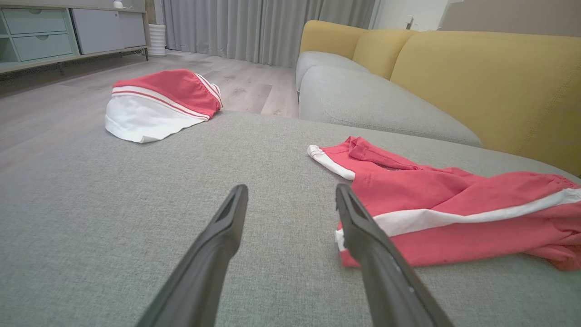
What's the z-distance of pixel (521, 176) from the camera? 247 millimeters
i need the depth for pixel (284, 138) 365 millimeters
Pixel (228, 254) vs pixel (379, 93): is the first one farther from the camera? No
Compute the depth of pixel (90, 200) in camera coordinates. 211 millimeters
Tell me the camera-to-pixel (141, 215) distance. 204 millimeters
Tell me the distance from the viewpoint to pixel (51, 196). 211 millimeters
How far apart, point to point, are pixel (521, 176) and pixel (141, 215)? 413 millimeters
